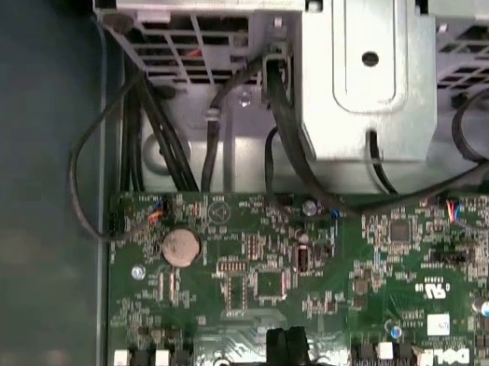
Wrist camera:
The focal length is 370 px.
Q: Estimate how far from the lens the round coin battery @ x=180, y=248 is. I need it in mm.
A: I'd say 200 mm.
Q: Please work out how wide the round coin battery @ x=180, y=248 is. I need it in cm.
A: Approximately 2.1 cm.
